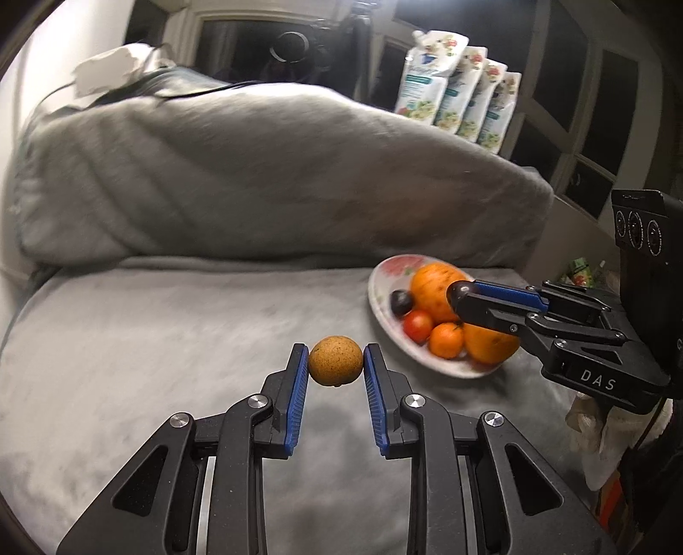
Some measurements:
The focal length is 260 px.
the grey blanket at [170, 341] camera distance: 19.7 cm
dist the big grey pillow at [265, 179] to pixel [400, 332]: 19.4 cm
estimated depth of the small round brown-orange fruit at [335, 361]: 10.9 cm
